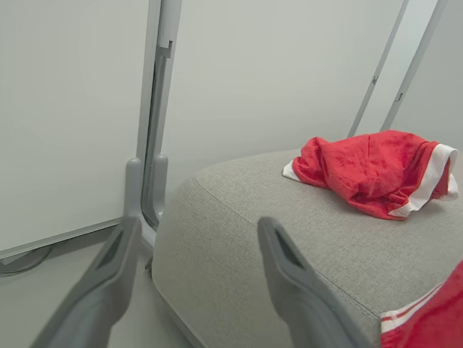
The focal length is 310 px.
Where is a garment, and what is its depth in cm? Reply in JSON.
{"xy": [386, 167], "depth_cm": 39.4}
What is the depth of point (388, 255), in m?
0.345
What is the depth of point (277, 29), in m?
0.814
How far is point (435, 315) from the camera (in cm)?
25.5
